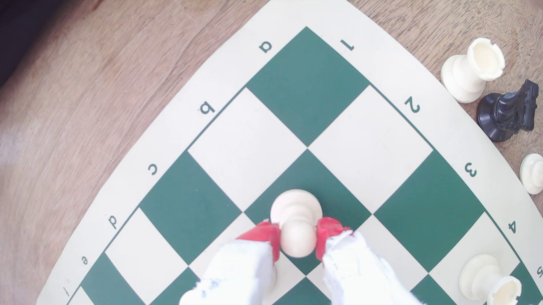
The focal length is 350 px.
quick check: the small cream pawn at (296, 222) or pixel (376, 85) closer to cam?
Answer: small cream pawn at (296, 222)
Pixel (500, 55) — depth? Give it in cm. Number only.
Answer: 9.7
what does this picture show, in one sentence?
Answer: a two-fingered gripper is at a white chess piece on a green and white board lying on a wooden table.
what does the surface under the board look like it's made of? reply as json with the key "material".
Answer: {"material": "wood"}
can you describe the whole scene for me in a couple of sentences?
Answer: a gripper with red tips and white fingers is over a green and white chessboard, closing around a white piece with a round head. the board has letters and numbers along its edges and sits on a wooden surface. a few white pieces and a black one stand over on the right side.
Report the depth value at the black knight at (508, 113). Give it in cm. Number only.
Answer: 10.6
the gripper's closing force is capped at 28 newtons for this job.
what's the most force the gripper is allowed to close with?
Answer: 28 newtons
